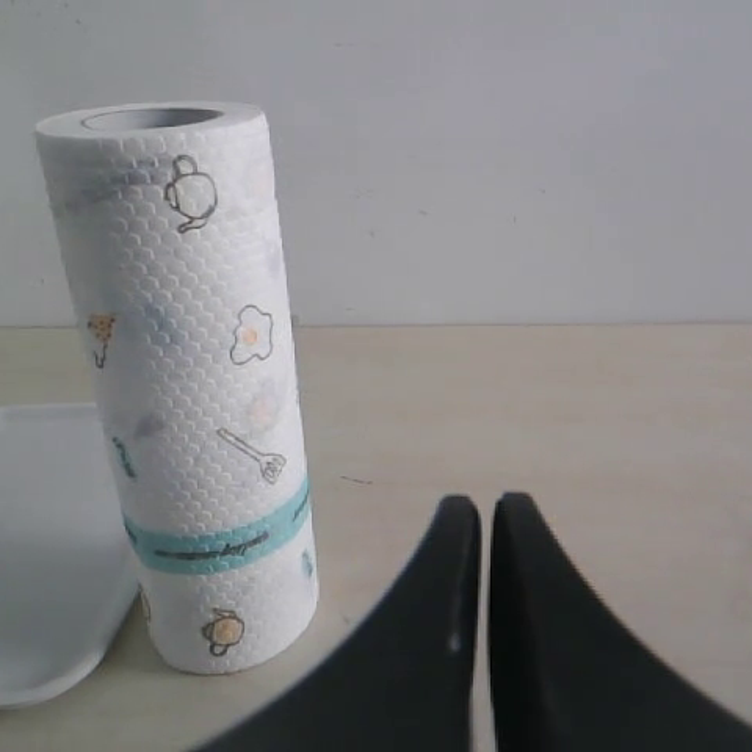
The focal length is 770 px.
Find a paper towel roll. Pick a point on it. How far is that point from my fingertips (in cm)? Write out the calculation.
Where the fingertips would meet: at (489, 547), depth ≈ 12.0 cm
Paper towel roll: at (162, 188), depth ≈ 27.2 cm
Ahead = object depth - fingertip depth = 27.2 - 12.0 = 15.2 cm
Right of the fingertips ≈ -11.5 cm
Down from the fingertips ≈ -8.6 cm
Total distance = √(ahead² + right² + down²) = √(15.2² + (-11.5)² + (-8.6)²) = 20.9 cm
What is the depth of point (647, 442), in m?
0.535
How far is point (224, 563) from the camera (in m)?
0.343
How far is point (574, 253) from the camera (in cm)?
68.3
